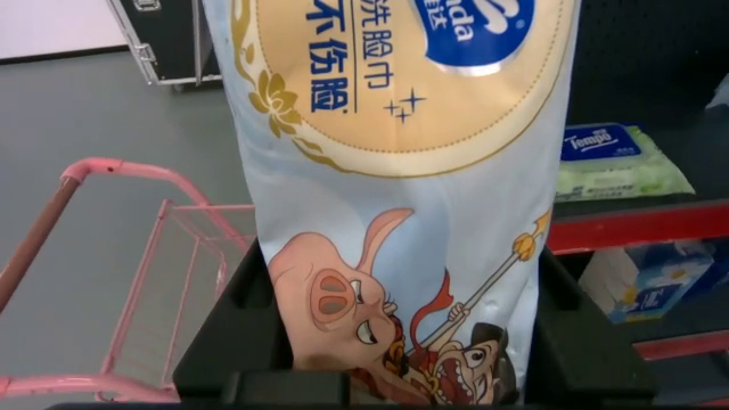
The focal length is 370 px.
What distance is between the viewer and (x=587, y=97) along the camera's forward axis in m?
0.61

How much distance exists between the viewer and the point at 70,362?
54.15 inches

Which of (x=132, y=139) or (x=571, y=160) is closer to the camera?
(x=571, y=160)

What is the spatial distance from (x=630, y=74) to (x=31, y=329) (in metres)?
2.06

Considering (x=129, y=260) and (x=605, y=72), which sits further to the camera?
(x=129, y=260)

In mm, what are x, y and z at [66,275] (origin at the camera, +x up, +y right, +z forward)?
(-285, -1277, 1622)

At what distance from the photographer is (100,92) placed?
2.62 meters

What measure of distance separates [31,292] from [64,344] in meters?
0.35

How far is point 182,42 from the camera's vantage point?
2208 mm

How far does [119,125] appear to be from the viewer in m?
2.36

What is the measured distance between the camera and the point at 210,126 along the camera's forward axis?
2.29 m

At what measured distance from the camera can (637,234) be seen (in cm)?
43.7

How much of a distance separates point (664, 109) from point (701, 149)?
0.326 feet

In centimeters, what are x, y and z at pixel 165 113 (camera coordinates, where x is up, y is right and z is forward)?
(61.8, -125.9, 241.2)

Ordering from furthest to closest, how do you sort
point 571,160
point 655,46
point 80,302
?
point 80,302 > point 655,46 > point 571,160

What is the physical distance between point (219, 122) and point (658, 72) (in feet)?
7.20

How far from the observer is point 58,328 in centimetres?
146.3

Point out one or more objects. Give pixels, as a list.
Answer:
- tall pale-blue tissue pack [398, 171]
